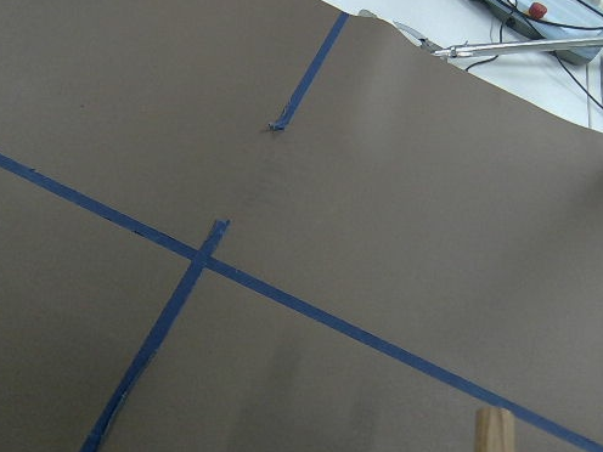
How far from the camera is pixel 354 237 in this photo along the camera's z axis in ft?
1.49

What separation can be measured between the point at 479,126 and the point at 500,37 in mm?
439

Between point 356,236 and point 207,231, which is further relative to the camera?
point 356,236

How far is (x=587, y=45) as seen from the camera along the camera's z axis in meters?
0.98

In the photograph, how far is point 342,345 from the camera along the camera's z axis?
1.280ft

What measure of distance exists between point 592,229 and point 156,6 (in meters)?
0.48

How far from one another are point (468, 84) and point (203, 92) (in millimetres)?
319

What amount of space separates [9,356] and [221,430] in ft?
0.42

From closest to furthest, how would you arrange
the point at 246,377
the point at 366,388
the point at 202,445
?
1. the point at 202,445
2. the point at 246,377
3. the point at 366,388

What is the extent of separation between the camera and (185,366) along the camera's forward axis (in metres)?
0.34

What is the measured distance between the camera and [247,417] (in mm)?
337

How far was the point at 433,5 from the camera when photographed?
980mm

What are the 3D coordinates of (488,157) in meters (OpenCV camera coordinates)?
(0.188, -0.069, 0.581)

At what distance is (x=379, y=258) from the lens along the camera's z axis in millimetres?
450

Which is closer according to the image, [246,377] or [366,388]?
[246,377]

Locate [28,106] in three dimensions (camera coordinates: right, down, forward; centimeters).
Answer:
(-20.9, -9.2, 42.5)

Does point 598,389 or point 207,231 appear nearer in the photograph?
point 207,231

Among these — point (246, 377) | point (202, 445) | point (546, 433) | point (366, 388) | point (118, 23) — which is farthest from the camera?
point (118, 23)

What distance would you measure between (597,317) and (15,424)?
1.477 feet

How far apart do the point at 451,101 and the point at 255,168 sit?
26.8cm

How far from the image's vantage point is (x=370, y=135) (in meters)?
0.54

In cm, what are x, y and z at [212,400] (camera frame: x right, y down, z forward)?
(-5.4, 10.5, 33.6)

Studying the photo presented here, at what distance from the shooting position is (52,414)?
0.30 m
